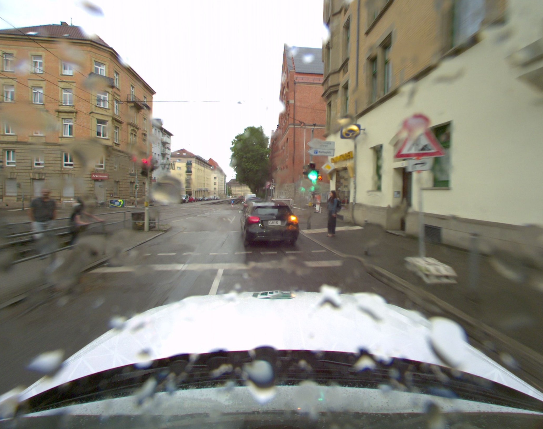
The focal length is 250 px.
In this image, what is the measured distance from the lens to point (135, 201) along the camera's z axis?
112 feet

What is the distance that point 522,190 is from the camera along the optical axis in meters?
4.83

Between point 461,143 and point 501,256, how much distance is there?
8.92 feet

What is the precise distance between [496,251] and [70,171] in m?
37.8

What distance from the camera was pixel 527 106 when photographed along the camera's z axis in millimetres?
4628

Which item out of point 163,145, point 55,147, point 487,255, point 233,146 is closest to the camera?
point 487,255

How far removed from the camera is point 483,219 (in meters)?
5.67

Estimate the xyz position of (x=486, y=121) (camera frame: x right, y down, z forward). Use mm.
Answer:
(4722, -2018, 5471)

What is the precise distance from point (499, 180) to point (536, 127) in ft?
3.71

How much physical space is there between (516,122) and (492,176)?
3.71 ft

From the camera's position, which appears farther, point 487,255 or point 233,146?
point 233,146

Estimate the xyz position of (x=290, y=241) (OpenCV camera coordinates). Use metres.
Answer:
(0.58, 0.80, 7.92)

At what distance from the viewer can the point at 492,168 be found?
17.7 ft

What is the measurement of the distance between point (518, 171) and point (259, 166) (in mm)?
56495

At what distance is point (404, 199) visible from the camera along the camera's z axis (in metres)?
9.38

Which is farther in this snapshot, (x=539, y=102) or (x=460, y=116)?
(x=460, y=116)

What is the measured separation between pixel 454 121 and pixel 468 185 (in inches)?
65.4

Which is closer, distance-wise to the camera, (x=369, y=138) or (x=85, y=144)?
(x=369, y=138)

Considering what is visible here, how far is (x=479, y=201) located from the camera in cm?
575

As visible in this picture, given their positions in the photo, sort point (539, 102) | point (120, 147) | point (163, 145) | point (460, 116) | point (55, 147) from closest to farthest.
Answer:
point (539, 102)
point (460, 116)
point (55, 147)
point (120, 147)
point (163, 145)

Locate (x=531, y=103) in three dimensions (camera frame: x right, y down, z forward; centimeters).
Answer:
(479, -202, 458)

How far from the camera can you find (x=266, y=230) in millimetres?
7695

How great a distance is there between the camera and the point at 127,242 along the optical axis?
28.3ft
